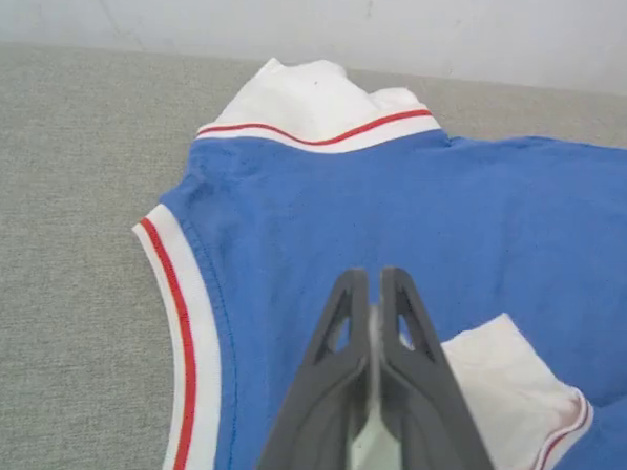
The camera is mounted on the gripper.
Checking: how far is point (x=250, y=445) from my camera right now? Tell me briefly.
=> The camera is separated from point (x=250, y=445) by 0.210 meters.
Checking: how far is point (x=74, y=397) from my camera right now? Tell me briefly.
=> The camera is separated from point (x=74, y=397) by 0.223 meters.
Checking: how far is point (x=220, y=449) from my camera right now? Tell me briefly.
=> The camera is separated from point (x=220, y=449) by 0.211 meters.
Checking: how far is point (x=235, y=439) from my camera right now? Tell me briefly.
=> The camera is separated from point (x=235, y=439) by 0.214 meters.
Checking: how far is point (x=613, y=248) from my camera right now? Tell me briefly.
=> The camera is separated from point (x=613, y=248) by 0.322 meters.
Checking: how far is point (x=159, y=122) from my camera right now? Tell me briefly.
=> The camera is separated from point (x=159, y=122) by 0.355 meters.
